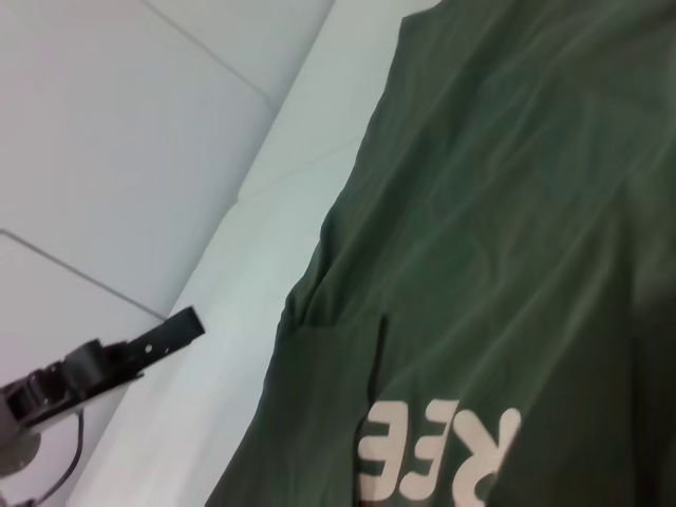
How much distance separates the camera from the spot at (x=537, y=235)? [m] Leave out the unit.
0.352
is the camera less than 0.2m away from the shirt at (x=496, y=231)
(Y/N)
N
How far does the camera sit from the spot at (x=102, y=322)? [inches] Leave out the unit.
33.8
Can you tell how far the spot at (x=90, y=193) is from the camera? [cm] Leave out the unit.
86.1
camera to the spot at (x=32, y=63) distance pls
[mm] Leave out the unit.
832
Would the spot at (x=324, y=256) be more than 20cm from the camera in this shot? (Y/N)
Y
